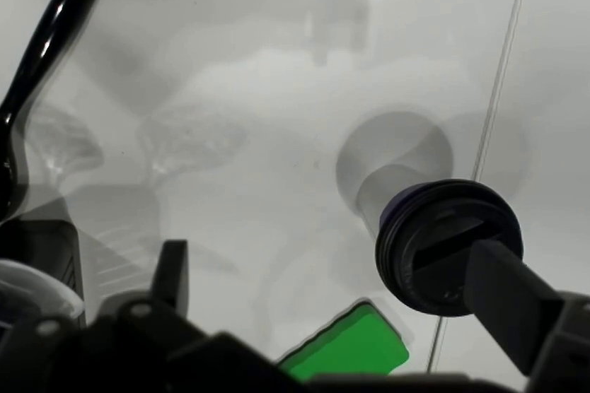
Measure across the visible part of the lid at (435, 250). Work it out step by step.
Physical size ≈ 7.6 cm
Edge pixels: (395, 296), (491, 189)
Size in the image = √((491 − 395)² + (296 − 189)²) = 144 px
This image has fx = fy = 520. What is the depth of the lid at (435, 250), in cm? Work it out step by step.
Distance = focal length × physical size ÷ size in the image = 520 × 7.6 ÷ 144 = 27.4 cm
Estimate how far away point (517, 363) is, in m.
0.13
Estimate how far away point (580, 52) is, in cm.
35.0
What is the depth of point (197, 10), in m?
0.33
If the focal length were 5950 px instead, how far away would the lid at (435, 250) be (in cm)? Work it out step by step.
Distance = focal length × physical size ÷ size in the image = 5950 × 7.6 ÷ 144 = 314.0 cm
